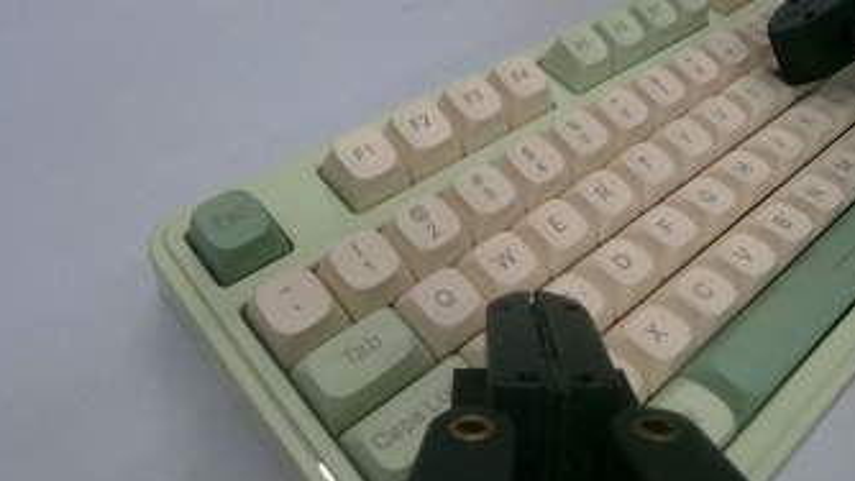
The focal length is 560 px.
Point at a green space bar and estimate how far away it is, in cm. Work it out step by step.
Location: (753, 351)
Edges: (794, 264), (843, 313)
Apparent size = sqrt((843 - 794)^2 + (313 - 264)^2) = 69 px
Real size: about 1.7 cm
Distance from the camera = focal length * real size / apparent size = 560 * 1.7 / 69 = 13.8 cm
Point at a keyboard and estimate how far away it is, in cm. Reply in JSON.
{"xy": [746, 211], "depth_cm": 16.3}
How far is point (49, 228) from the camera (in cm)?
17.3
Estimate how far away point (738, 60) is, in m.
0.191
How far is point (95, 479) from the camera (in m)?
0.132
